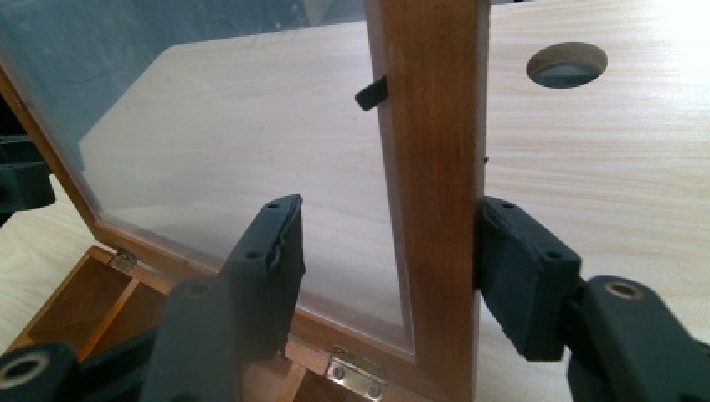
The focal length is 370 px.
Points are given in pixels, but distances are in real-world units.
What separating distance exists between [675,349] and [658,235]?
0.511 feet

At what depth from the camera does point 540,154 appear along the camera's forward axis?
0.223m

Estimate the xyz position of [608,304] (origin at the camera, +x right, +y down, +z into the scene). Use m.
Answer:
(0.046, 0.019, 0.066)

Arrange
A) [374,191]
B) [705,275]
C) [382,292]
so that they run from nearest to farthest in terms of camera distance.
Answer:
[374,191]
[382,292]
[705,275]

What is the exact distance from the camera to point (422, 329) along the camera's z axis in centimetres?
11.0

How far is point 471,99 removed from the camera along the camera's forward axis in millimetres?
71

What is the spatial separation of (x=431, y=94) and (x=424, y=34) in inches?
0.45

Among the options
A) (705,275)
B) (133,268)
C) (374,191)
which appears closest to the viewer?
(374,191)

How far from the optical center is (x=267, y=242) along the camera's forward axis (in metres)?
0.081

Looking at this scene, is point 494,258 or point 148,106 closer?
point 494,258

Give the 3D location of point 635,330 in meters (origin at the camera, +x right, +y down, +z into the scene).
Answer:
(0.046, 0.021, 0.059)

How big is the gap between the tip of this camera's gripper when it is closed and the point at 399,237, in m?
0.015

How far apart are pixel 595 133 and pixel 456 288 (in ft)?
0.607

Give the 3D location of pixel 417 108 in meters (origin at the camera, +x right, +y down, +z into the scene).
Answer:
(0.013, -0.019, 0.076)

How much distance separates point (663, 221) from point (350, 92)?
0.603 ft

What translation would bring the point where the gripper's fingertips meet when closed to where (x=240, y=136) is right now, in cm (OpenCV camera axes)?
(-5.0, -3.0, 2.0)

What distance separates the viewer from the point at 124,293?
21.5 centimetres

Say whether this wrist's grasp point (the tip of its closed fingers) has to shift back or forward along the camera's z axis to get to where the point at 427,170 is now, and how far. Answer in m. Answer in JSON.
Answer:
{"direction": "back", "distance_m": 0.030}

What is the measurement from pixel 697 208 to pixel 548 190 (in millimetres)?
65

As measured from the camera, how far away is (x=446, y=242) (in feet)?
0.292

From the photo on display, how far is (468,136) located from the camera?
0.244ft

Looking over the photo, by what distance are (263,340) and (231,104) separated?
3.16 inches

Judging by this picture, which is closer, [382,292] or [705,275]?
[382,292]

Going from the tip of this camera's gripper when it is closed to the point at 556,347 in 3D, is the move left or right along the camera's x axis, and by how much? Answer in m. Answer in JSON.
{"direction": "right", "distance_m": 0.034}

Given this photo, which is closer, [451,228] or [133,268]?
[451,228]

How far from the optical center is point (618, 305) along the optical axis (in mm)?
65

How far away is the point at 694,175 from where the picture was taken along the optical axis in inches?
7.31
